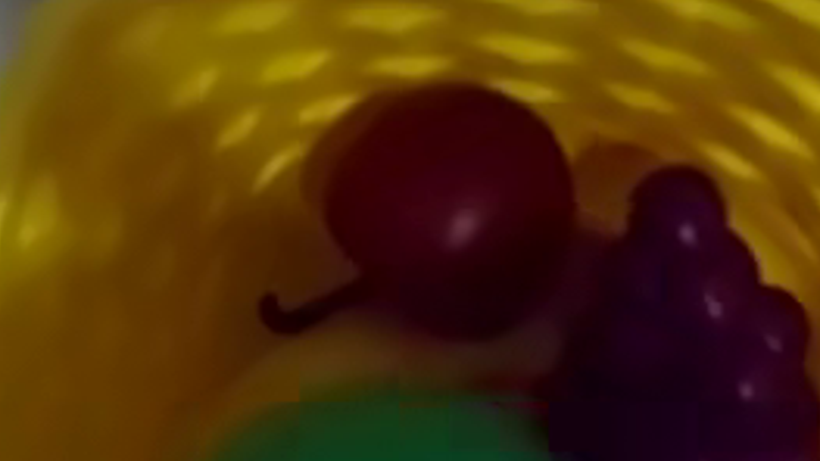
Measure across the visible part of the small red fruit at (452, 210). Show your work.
Physical size ~ 4.9 cm
Endpoints: (325, 206), (575, 215)
Apparent size = sqrt((575 - 325)**2 + (215 - 206)**2) = 250 px
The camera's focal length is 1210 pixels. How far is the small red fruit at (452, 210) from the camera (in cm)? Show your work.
Depth = focal length * physical size / apparent size = 1210 * 4.9 / 250 = 23.7 cm
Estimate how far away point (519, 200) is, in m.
0.235
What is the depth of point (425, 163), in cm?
23.3
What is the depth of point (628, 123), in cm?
24.1
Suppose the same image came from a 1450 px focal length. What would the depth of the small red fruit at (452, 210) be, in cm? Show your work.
Depth = focal length * physical size / apparent size = 1450 * 4.9 / 250 = 28.4 cm
